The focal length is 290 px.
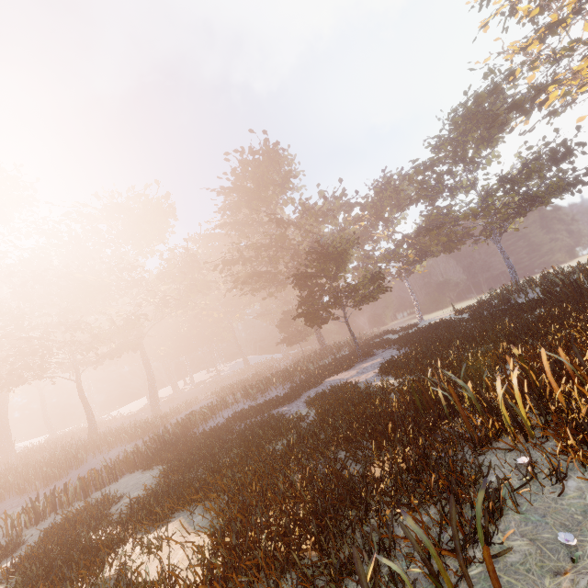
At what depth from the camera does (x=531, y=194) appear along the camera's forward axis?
964 inches

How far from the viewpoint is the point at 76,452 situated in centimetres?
2817

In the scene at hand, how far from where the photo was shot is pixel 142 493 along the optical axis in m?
9.88

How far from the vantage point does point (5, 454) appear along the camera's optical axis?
1495 inches

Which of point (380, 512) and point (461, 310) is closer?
point (380, 512)

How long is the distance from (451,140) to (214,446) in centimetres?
3217

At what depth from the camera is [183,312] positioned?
5303 cm

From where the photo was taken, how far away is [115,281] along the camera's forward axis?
3853 centimetres

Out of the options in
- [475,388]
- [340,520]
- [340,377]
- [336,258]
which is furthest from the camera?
[336,258]

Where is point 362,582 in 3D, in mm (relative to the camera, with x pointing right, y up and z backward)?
(545, -2292, -2340)

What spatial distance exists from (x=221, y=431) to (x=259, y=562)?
36.2 ft

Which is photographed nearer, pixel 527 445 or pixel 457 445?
pixel 527 445

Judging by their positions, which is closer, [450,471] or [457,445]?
[450,471]

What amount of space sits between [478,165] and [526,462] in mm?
32618

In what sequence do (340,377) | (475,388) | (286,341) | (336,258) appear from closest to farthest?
(475,388) < (340,377) < (336,258) < (286,341)

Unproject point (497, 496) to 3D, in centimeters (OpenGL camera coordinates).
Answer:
(275, -273, -397)

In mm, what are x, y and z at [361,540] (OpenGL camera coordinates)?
(959, -3504, -4176)

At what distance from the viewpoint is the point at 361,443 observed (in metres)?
6.81

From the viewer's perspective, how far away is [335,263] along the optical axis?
2062cm

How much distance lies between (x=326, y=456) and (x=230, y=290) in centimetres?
3545

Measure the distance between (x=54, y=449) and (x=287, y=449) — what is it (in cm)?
3773

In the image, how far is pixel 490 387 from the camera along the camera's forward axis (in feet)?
20.6

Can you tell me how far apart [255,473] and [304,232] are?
1164 inches
